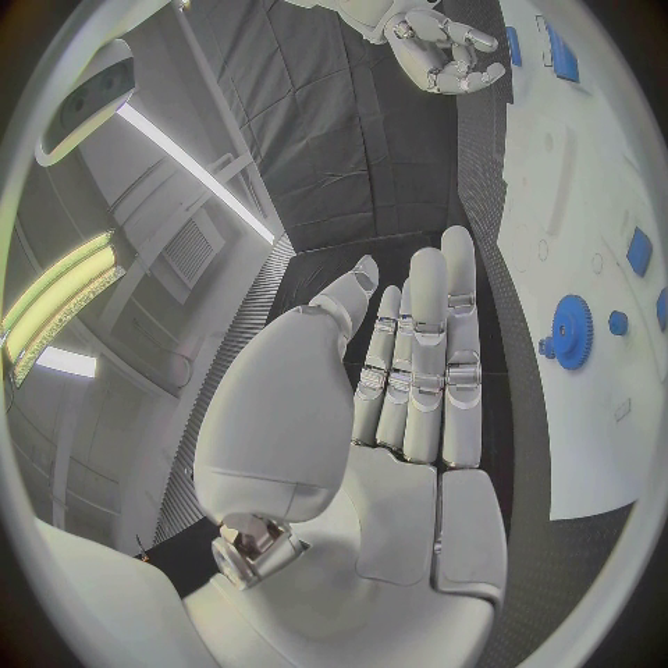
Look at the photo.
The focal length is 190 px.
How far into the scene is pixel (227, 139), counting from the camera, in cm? 196.3cm
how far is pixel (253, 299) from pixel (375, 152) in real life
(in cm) 128.6cm
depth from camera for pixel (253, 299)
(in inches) 60.1in
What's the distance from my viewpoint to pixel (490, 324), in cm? 74.8cm
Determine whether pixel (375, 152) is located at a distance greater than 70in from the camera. no
